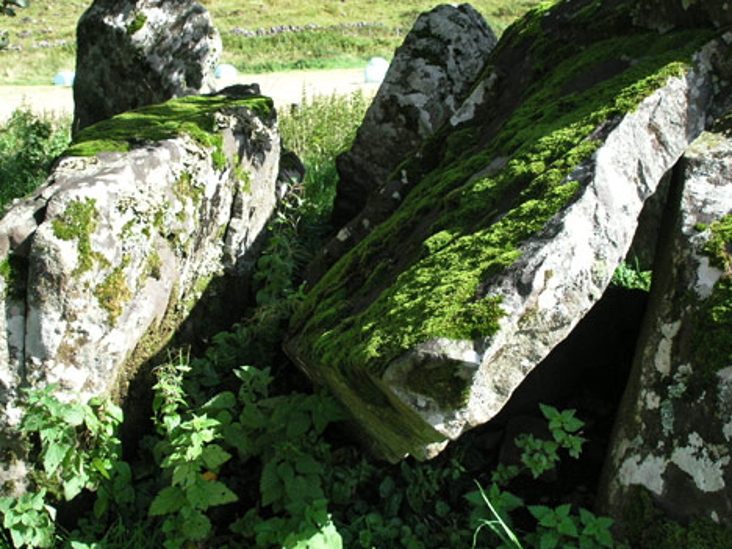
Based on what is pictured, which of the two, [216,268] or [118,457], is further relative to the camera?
[216,268]

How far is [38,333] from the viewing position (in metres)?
3.55

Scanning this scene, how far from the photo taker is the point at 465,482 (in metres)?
3.52

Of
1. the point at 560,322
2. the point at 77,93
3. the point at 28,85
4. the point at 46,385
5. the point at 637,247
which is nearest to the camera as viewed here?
the point at 560,322

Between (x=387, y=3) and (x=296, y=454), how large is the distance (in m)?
43.2

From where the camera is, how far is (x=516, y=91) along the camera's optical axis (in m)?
4.52

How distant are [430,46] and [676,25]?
2.55m

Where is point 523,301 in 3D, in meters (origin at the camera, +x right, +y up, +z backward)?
(0.54, -0.09, -2.71)

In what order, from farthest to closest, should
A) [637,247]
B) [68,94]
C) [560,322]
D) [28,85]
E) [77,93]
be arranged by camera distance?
[28,85]
[68,94]
[77,93]
[637,247]
[560,322]

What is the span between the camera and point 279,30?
123 ft

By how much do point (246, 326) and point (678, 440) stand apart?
7.67ft

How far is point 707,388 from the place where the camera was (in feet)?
9.97

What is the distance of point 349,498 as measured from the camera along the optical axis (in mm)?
3401

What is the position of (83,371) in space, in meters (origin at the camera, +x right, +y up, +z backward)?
(-1.26, -0.43, -3.65)

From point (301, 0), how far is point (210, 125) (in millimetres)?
42592

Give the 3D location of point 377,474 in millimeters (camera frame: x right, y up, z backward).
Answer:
(54, -871, -3526)

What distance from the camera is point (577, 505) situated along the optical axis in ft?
11.0

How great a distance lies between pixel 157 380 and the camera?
4.00m

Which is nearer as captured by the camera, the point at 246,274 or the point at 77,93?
the point at 246,274

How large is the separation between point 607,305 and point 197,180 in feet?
7.49

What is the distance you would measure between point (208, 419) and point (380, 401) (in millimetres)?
906

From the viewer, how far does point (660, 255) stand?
3.60m

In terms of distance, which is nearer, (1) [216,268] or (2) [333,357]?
(2) [333,357]
